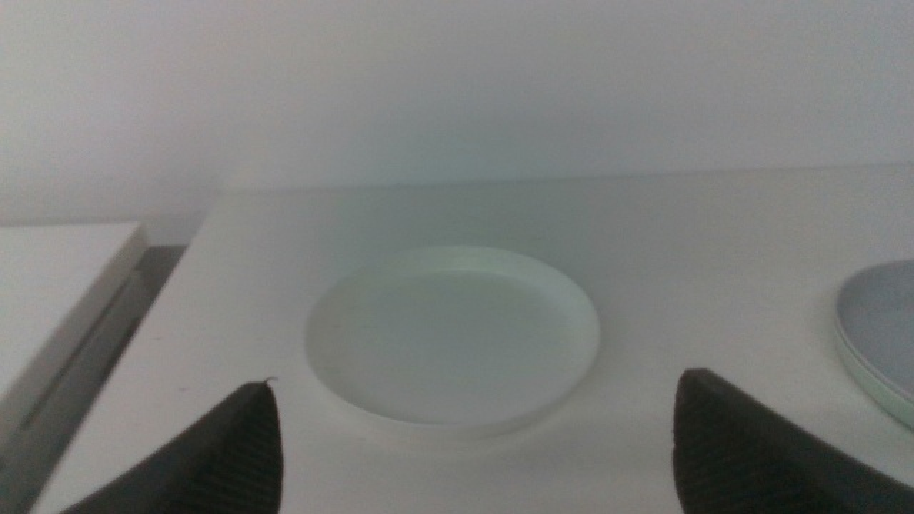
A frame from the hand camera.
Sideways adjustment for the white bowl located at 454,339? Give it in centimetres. 0.5 cm to the left
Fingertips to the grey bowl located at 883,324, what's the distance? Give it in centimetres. Roughly 41.0 cm
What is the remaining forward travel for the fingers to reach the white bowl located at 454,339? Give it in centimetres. Roughly 28.0 cm
